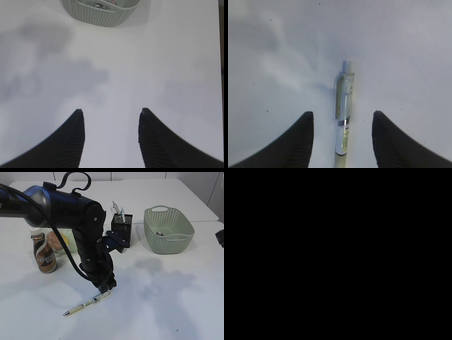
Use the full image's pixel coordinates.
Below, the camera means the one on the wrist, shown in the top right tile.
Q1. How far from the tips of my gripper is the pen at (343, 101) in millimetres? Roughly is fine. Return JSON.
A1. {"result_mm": 42}

